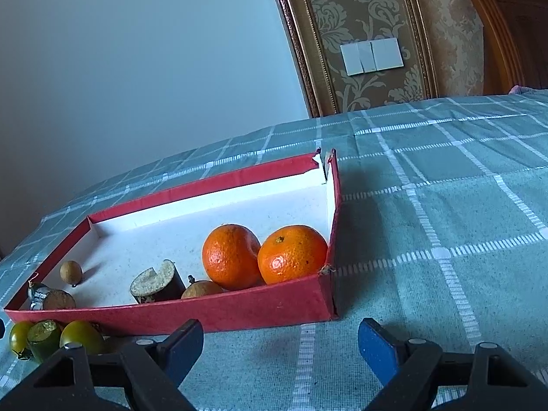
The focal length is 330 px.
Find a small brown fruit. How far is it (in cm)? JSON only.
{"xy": [70, 272], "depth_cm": 28.3}
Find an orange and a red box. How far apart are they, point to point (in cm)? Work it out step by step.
Orange: at (293, 252), depth ≈ 18.1 cm
Red box: at (128, 238), depth ≈ 34.5 cm
Difference across the image ≈ 18.2 cm
Depth difference = 34.5 − 18.1 = 16.4 cm
Straight-line distance = √(difference across the image² + depth difference²) = √(18.2² + 16.4²) = 24.5 cm
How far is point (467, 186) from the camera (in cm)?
25.3
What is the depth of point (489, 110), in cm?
43.0
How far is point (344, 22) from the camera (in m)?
0.683
